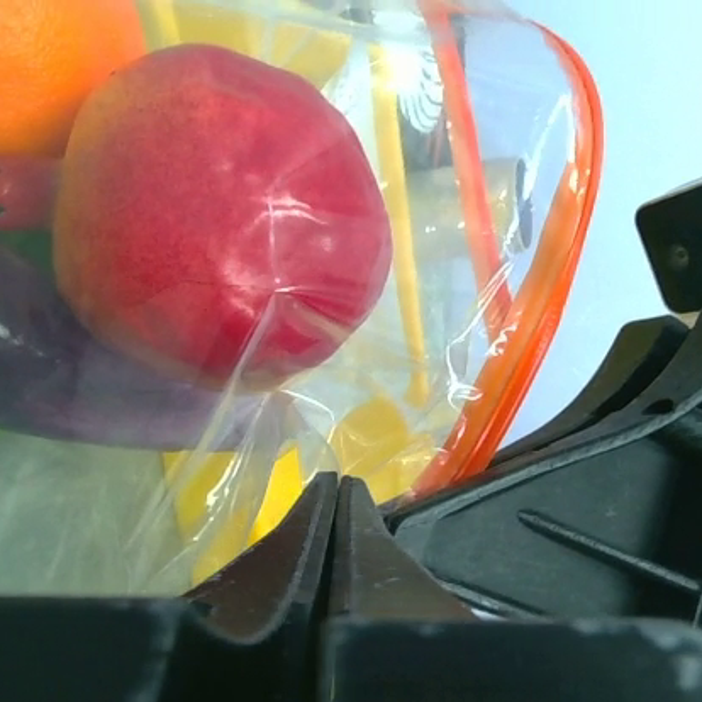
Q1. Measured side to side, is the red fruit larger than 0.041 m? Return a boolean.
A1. true

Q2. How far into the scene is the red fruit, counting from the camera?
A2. 0.134 m from the camera.

